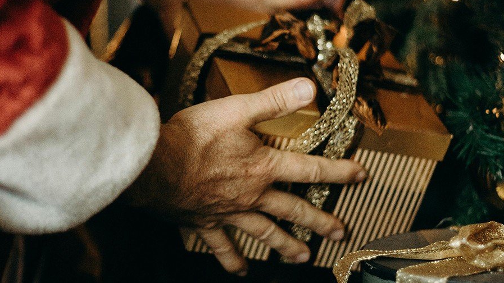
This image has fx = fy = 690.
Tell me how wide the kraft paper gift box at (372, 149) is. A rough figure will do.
207 mm
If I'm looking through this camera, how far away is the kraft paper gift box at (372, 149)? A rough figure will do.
554 mm
